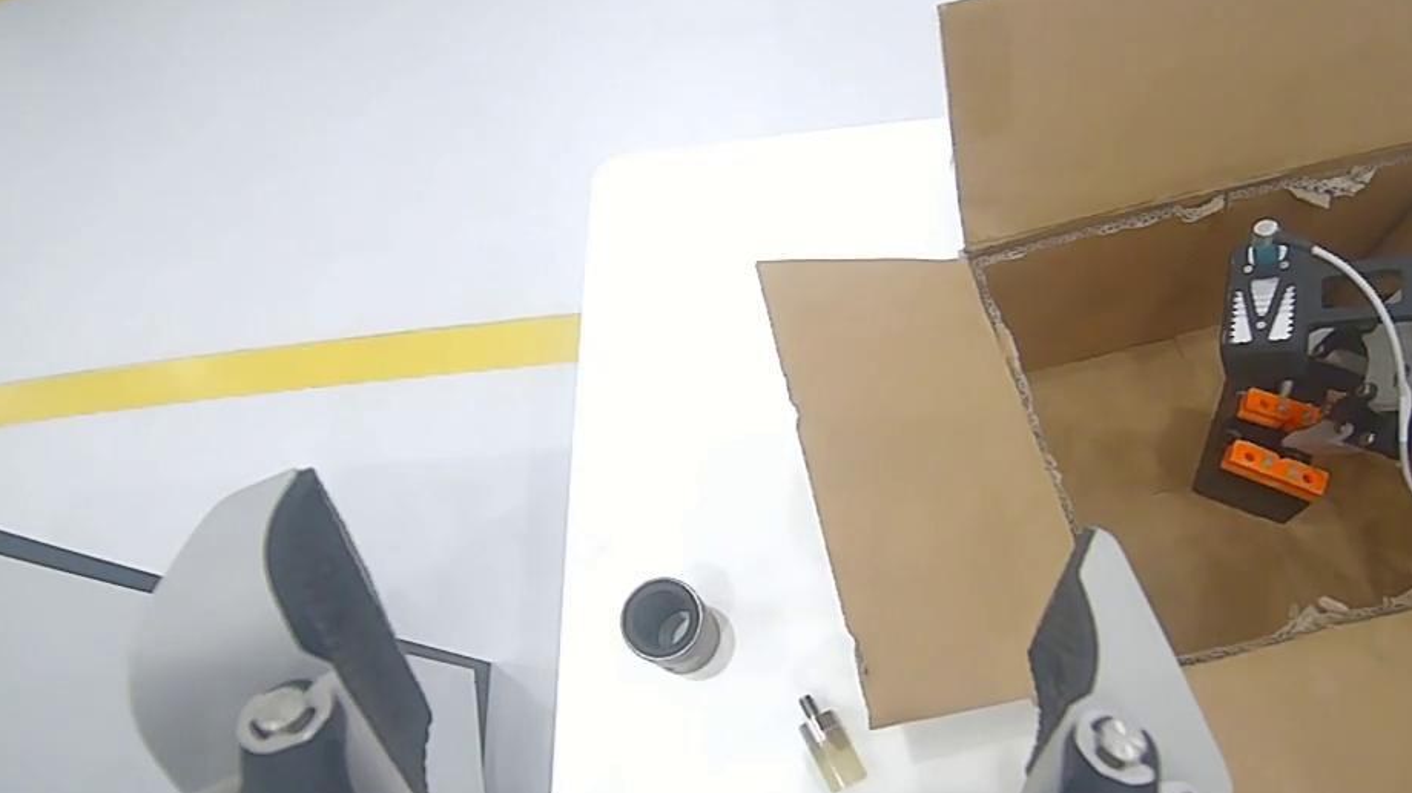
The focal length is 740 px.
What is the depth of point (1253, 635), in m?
0.457
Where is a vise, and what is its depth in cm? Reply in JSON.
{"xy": [1254, 463], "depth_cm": 42.8}
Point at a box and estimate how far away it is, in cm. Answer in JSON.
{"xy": [1228, 86], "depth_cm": 34.9}
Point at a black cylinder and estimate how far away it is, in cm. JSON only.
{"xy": [673, 631], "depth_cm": 44.7}
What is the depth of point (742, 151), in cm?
64.1
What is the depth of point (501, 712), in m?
1.119
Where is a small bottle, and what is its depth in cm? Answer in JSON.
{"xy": [832, 752], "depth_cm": 46.5}
